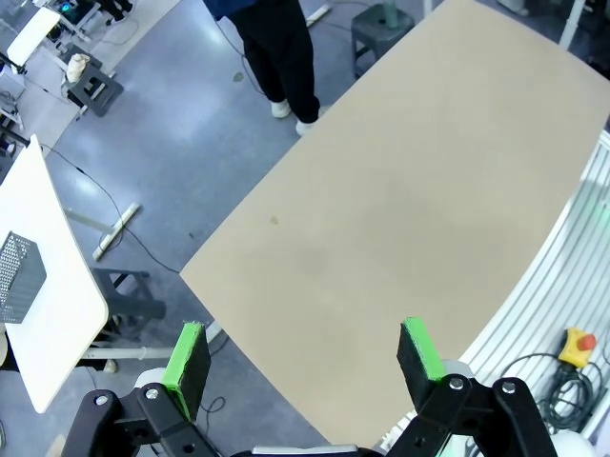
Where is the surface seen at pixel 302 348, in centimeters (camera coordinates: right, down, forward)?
(-0.2, 23.7, 69.3)

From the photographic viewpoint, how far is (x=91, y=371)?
1.872 meters

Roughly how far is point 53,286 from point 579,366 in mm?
1559

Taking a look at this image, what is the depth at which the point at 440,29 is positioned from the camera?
819mm

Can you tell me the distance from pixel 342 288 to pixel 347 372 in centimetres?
17.5

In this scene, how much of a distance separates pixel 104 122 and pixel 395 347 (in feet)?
9.538

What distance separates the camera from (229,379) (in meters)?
1.628

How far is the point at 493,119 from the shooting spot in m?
0.710

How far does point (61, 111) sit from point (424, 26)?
362.1 centimetres

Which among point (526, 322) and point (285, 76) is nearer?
point (526, 322)

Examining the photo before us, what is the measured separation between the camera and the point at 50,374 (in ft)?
2.865

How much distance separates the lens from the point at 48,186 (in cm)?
112.3

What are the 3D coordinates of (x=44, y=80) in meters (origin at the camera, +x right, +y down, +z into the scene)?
(-3.457, -2.064, 3.337)

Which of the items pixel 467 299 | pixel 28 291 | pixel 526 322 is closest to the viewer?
pixel 467 299

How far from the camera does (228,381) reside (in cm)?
162.6

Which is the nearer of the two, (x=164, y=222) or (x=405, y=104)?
(x=405, y=104)

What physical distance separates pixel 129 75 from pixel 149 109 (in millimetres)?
673

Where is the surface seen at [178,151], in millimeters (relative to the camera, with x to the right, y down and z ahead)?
(-818, -546, 2122)

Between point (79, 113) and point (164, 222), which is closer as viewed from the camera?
point (164, 222)

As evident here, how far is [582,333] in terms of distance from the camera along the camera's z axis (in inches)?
23.37

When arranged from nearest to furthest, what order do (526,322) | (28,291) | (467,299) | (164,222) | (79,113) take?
(467,299), (526,322), (28,291), (164,222), (79,113)

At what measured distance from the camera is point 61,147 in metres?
2.645

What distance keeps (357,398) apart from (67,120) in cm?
357.8
